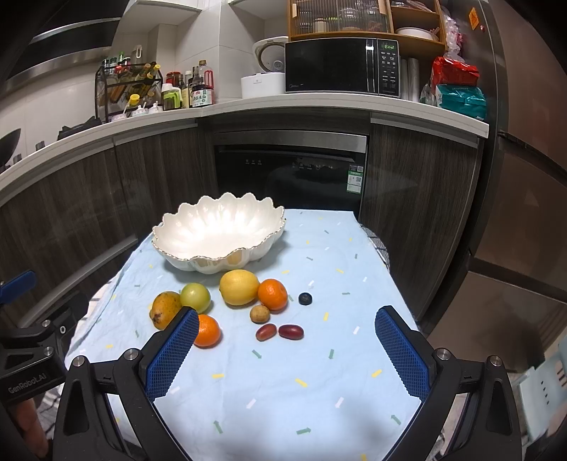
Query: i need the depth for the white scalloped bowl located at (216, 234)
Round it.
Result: ~50 centimetres
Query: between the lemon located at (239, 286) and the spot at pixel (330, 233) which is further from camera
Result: The spot at pixel (330, 233)
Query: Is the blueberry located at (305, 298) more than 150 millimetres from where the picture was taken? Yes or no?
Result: Yes
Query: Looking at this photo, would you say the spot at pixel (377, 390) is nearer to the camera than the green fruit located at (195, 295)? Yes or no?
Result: Yes
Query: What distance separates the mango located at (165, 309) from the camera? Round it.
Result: ~26 centimetres
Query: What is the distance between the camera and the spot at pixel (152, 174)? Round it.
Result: ~62 centimetres
